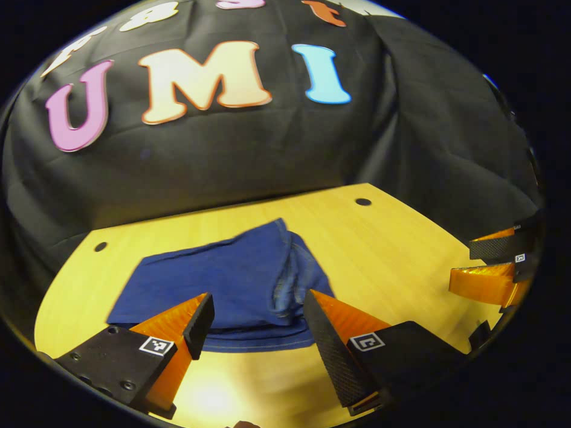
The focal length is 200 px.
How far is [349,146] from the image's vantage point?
601 millimetres

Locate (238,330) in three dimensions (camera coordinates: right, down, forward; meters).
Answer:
(-0.057, 0.178, 0.210)

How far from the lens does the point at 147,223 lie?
511 millimetres

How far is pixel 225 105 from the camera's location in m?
0.392

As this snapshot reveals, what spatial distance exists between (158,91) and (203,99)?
0.122 meters

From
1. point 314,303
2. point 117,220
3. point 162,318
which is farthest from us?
point 117,220

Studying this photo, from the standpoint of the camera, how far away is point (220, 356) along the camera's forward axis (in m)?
0.185

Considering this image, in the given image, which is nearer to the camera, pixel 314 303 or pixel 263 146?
pixel 314 303

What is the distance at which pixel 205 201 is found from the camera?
0.534 metres

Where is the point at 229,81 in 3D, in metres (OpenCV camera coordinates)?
(-0.120, -0.374, 0.357)

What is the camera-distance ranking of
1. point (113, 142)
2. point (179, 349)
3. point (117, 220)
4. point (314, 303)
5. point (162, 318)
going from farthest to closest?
point (117, 220) > point (113, 142) > point (314, 303) > point (162, 318) > point (179, 349)

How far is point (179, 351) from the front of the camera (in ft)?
0.189

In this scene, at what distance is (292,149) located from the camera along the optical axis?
53.4cm

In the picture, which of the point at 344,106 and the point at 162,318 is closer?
the point at 162,318

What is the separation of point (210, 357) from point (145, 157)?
0.521 metres

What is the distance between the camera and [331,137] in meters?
0.555

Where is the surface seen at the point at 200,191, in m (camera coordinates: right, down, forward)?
(-0.240, -0.074, 0.507)

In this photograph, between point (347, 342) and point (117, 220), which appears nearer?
point (347, 342)

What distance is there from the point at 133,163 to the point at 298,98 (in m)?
0.495

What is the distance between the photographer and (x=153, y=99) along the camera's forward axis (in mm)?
304

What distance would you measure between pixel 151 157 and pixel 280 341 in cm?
53.6

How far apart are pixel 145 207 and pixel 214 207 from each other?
0.224 m

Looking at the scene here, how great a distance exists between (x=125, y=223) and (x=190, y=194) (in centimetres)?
27.0
